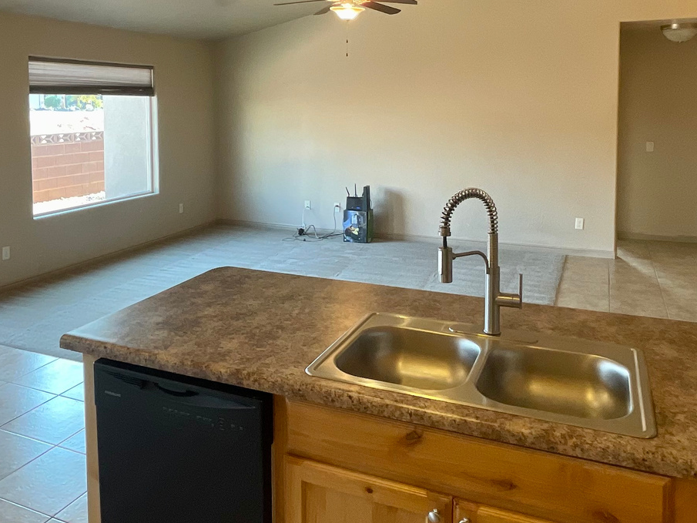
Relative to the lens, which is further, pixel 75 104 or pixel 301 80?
pixel 301 80

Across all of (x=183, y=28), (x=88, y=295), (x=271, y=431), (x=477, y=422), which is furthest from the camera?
(x=183, y=28)

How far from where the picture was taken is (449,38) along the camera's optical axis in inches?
247

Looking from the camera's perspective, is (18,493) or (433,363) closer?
(433,363)

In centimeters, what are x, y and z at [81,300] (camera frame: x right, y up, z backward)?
(-219, -26, -489)

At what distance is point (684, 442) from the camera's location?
4.31 feet

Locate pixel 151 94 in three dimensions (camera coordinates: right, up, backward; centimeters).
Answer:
(-229, 195, -652)

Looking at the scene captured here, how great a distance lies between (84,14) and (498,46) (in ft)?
13.6

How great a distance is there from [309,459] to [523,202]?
5327 millimetres

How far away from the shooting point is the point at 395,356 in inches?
73.8

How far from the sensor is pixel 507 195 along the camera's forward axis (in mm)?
6506

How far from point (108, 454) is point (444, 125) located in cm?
546

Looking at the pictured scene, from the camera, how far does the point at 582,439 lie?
132 cm

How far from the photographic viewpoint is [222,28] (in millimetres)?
6640

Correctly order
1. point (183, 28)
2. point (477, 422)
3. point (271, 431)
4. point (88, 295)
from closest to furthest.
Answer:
point (477, 422) < point (271, 431) < point (88, 295) < point (183, 28)

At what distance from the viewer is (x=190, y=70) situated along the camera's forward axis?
7050 mm

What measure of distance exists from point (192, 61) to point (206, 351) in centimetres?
626

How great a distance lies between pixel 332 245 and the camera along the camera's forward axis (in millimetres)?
6813

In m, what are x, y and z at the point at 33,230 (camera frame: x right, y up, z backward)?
(-2.87, 0.32, -5.31)

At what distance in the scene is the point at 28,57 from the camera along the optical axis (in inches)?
192

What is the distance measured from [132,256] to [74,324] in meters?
1.99

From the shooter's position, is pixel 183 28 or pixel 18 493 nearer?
pixel 18 493

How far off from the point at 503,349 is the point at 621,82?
19.2 feet
